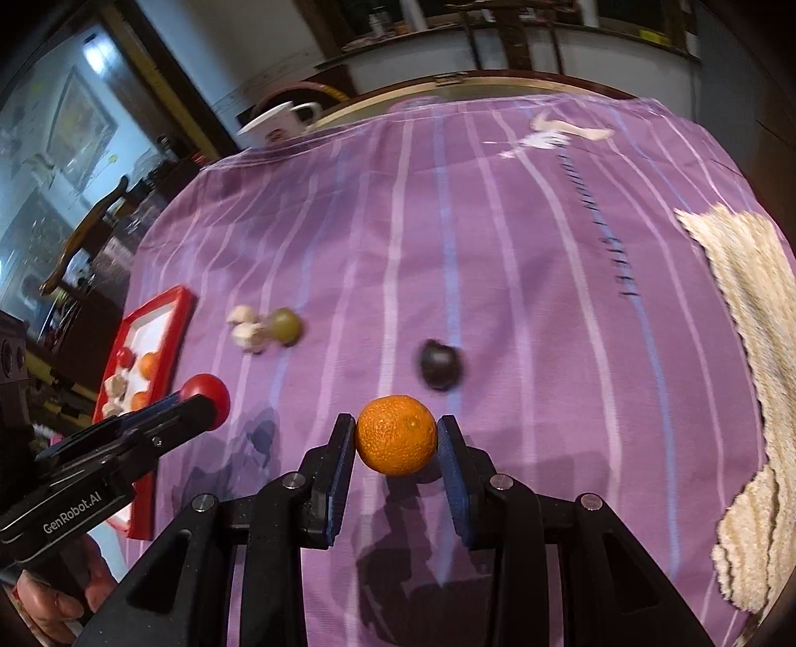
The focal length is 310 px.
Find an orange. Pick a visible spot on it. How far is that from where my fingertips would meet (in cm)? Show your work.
Where the fingertips would meet: pixel (396, 427), depth ~ 12.9 cm
Orange: pixel (396, 430), depth ~ 11.0 cm
Forward = object depth - fingertip depth = 11.0 - 12.9 = -1.9 cm
Right of the fingertips ~ 0.0 cm
Down from the fingertips ~ -0.4 cm
Total distance = sqrt(forward**2 + right**2 + down**2) = sqrt((-1.9)**2 + 0.0**2 + (-0.4)**2) = 1.9 cm
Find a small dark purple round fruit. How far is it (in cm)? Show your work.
Location: (441, 362)
Edge pixels: (431, 388), (448, 345)
Span in the image = sqrt((448 - 431)**2 + (388 - 345)**2) = 46 px
Real span ~ 2.6 cm
Distance from the camera = focal length * real span / span in the image = 310 * 2.6 / 46 = 17.5 cm
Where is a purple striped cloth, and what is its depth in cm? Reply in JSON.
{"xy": [548, 257], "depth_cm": 18.2}
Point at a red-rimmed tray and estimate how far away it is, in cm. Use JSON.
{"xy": [155, 326], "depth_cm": 34.1}
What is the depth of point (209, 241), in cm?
35.7
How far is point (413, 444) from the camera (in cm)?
10.9
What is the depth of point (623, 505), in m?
0.106
